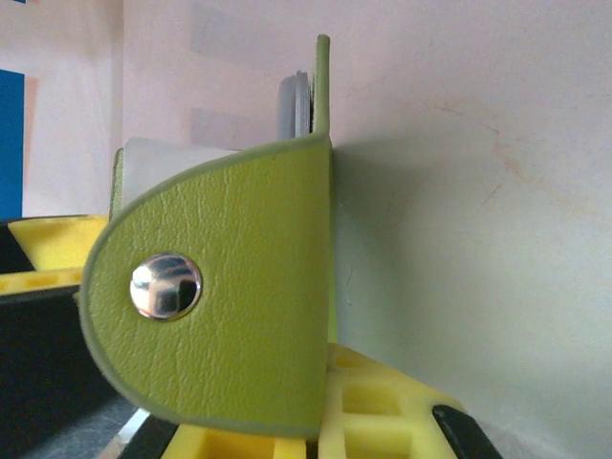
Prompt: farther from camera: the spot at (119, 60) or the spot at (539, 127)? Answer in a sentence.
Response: The farther one is the spot at (119, 60).

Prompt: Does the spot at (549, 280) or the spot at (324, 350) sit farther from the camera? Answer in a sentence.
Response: The spot at (549, 280) is further away.

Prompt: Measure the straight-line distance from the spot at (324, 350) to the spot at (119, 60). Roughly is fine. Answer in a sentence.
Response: I'd say 720 millimeters.

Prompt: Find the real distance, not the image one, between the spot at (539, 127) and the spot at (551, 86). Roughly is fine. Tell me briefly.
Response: Estimated: 9 millimeters.

